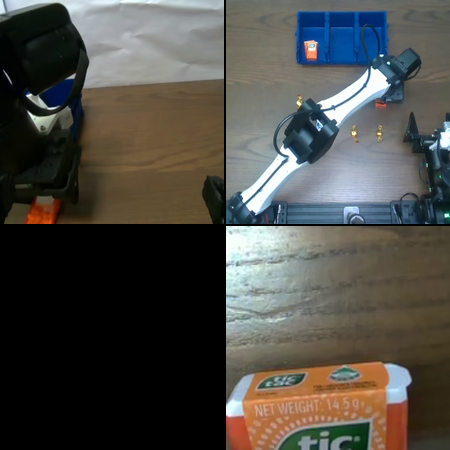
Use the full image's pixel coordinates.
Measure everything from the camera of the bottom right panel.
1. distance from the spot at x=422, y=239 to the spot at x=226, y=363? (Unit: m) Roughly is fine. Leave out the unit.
0.05
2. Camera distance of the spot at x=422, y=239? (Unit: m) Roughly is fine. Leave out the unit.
0.09
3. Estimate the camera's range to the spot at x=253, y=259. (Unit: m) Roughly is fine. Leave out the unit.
0.09
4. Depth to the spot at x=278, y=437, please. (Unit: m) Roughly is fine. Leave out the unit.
0.08
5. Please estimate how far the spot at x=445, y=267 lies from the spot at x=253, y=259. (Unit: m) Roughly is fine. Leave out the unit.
0.04
